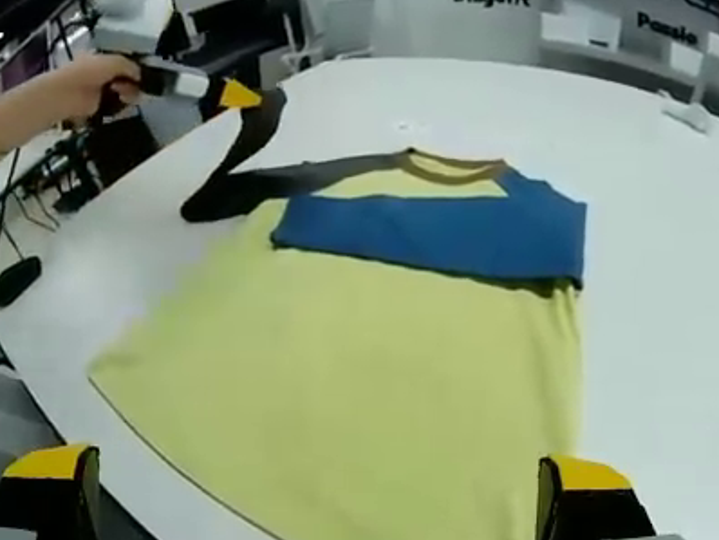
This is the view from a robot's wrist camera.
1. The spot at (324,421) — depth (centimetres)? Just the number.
22.5
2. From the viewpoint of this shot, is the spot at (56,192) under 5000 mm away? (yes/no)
Yes
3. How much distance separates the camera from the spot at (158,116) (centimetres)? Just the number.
205.6
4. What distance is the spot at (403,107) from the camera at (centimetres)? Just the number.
65.4
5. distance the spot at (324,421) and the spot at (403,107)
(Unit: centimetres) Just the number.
59.1
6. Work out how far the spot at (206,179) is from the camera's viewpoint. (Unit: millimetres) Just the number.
531
